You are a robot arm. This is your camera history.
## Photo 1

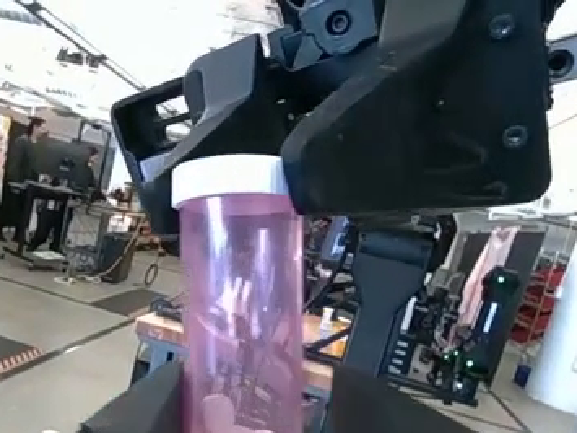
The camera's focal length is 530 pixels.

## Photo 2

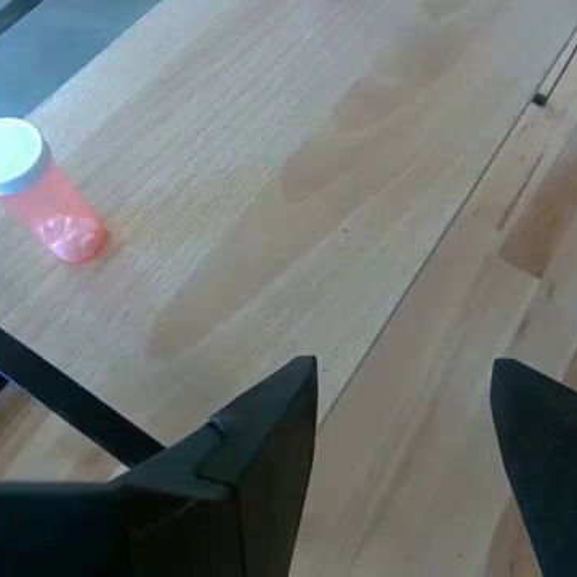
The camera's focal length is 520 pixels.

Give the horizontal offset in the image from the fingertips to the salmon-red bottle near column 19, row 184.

122 mm to the left

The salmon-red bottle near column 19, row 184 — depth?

165 mm

